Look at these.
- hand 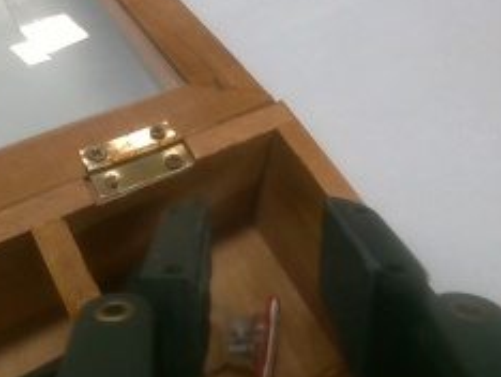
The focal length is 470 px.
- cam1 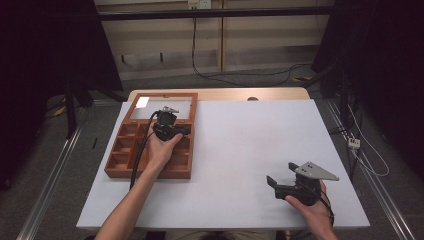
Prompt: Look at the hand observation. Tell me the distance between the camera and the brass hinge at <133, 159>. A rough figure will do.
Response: 11 cm

